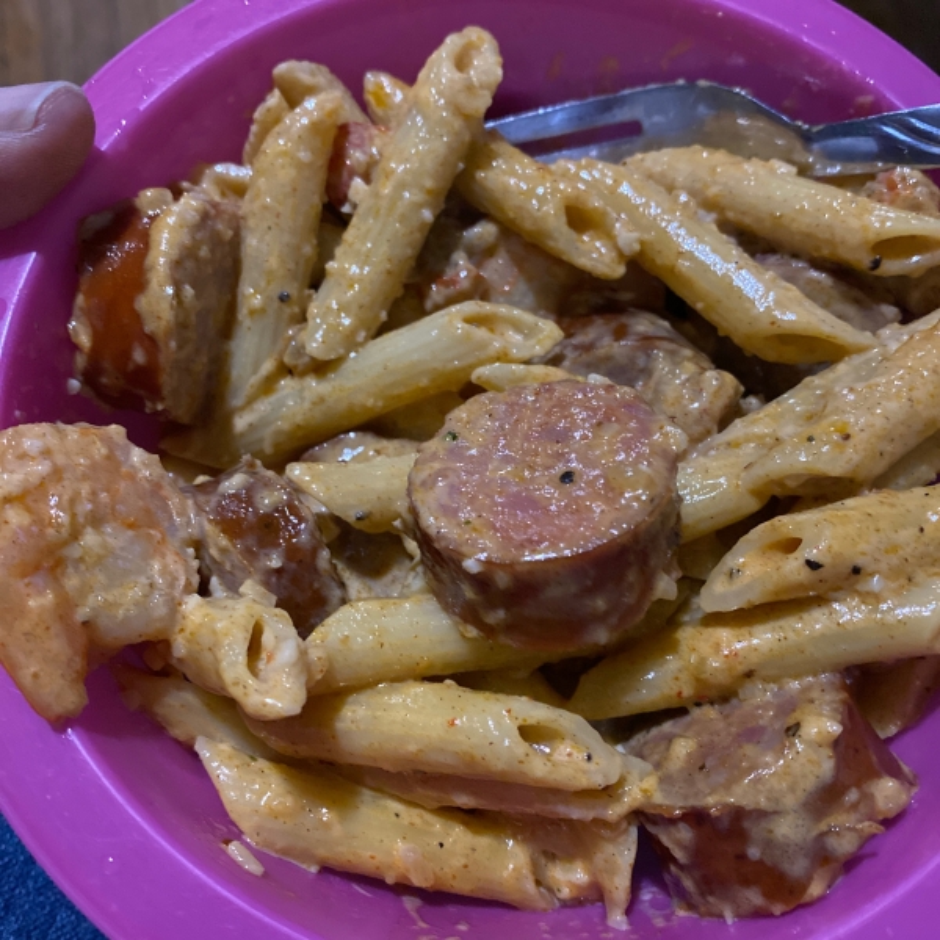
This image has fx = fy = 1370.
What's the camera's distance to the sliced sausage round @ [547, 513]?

15.0 cm

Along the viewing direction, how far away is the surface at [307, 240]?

18.3 cm

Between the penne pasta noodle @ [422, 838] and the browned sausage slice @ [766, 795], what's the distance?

3.9 cm

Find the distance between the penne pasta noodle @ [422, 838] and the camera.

15.7 cm

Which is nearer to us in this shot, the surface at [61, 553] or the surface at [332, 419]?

the surface at [61, 553]

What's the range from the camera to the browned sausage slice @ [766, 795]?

15.2 cm

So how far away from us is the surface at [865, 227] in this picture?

17.3 cm

